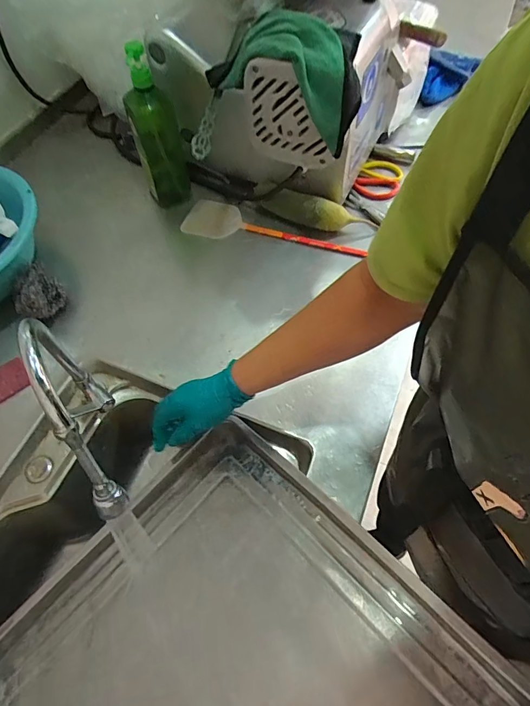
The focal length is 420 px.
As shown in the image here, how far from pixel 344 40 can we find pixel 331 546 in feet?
2.257

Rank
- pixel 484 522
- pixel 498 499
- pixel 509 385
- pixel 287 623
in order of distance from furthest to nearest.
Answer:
pixel 287 623 > pixel 484 522 > pixel 498 499 > pixel 509 385

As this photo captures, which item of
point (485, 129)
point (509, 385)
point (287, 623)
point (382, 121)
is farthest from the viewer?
point (382, 121)

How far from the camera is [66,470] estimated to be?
624 millimetres

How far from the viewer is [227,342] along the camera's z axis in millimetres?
696

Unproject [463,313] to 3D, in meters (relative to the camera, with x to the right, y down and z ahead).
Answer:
(0.128, -0.026, 0.270)

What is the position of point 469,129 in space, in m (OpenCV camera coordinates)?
(0.114, -0.125, 0.232)

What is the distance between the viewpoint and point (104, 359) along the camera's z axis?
2.278 feet

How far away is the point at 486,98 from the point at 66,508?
0.808 metres

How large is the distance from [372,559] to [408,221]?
40.1 cm

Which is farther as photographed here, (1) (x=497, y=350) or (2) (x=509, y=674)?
(2) (x=509, y=674)

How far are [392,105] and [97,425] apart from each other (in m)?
0.856

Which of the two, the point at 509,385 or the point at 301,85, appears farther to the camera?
the point at 301,85

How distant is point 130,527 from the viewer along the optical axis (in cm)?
60.2

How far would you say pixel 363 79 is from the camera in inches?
26.45

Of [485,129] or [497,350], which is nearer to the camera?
[485,129]

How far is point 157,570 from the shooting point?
572mm

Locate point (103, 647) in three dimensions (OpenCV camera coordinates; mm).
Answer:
(-209, 382, 541)

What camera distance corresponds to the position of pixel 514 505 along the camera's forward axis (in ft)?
0.936

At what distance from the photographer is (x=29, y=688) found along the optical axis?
53.3cm

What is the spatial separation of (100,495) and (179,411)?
0.446ft

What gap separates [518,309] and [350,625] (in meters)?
0.424

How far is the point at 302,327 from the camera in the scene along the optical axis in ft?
1.623
